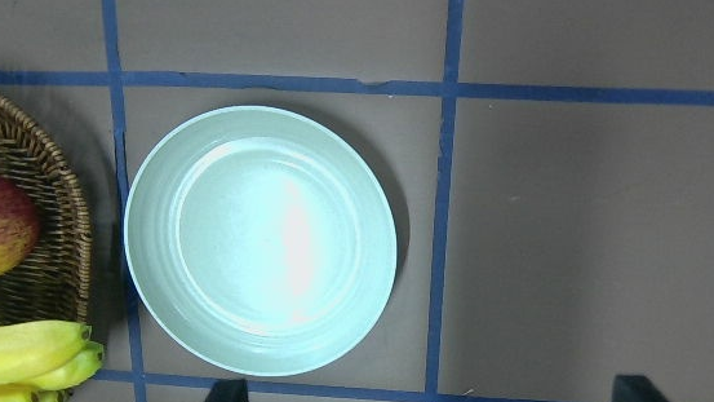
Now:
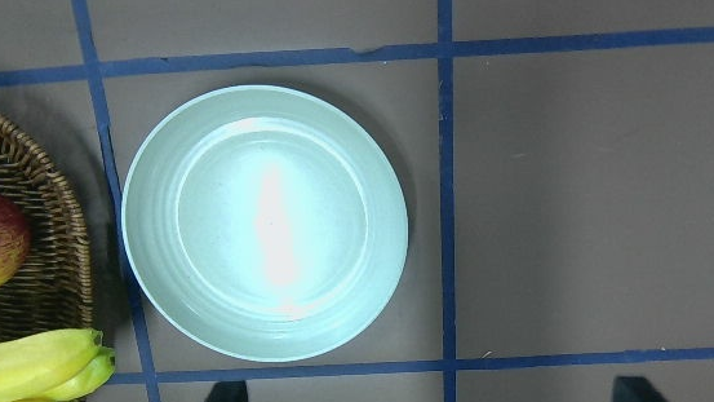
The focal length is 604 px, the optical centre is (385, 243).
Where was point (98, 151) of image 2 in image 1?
[112, 155]
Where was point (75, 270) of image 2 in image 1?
[76, 265]
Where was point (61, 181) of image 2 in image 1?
[71, 179]
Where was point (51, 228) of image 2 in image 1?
[59, 222]
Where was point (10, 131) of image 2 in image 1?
[30, 127]
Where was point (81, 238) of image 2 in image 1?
[85, 235]
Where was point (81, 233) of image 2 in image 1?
[85, 230]
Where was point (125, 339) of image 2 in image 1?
[118, 337]
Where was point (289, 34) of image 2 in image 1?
[302, 61]
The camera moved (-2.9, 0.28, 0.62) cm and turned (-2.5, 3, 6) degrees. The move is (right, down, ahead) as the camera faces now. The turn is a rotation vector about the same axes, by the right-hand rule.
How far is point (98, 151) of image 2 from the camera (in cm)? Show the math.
Match in image 1: (112, 155)
Lens distortion: small
Corrected for the turn = (112, 155) rotated by (2.5, -3, -6) degrees = (62, 157)
Parallax in x = 62 - 98 = -36 px
Pixels from centre = 62 - 385 = -323 px
Depth = (focal length * move right - pixels from centre * move ahead) / parallax = (604 * (-2.9) - (-323) * 0.62) / (-36) = (-1751.6 - (-200.26)) / (-36) = -1551.34 / (-36) = 43.1 cm
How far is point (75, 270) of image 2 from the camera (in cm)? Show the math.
Match in image 1: (76, 265)
Lens distortion: small
Corrected for the turn = (76, 265) rotated by (2.5, -3, -6) degrees = (38, 274)
Parallax in x = 38 - 75 = -37 px
Pixels from centre = 38 - 385 = -347 px
Depth = (focal length * move right - pixels from centre * move ahead) / parallax = (604 * (-2.9) - (-347) * 0.62) / (-37) = (-1751.6 - (-215.14)) / (-37) = -1536.46 / (-37) = 41.5 cm
